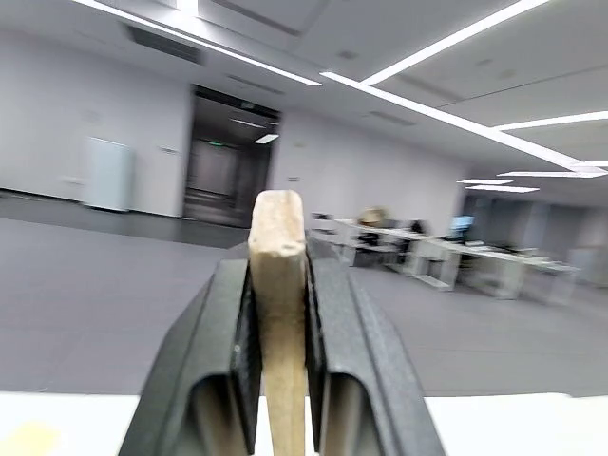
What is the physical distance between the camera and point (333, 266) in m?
0.076

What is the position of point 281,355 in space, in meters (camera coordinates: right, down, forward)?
(-0.005, 0.033, 0.081)

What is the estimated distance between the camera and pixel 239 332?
0.063m

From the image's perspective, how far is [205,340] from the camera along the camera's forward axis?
62 millimetres

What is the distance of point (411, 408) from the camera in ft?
0.185

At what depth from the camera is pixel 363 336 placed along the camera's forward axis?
62 mm

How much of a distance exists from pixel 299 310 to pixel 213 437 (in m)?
0.033

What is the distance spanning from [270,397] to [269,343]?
2.2cm

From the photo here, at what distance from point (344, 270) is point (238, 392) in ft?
0.124

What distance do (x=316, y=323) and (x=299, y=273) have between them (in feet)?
0.045

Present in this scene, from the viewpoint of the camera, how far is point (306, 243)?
0.273 feet

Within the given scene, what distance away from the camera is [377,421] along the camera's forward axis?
55 millimetres

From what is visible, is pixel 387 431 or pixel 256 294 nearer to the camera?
pixel 387 431

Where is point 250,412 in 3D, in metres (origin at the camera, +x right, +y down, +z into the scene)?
(-0.012, 0.041, 0.068)

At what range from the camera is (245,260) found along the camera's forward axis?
3.02 inches

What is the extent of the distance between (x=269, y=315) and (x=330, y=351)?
0.072 feet

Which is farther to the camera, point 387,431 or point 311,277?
point 311,277

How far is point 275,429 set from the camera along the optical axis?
9.8 cm

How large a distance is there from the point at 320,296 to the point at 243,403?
2.9 centimetres

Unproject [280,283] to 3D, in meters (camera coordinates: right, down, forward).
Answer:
(-0.005, 0.011, 0.072)
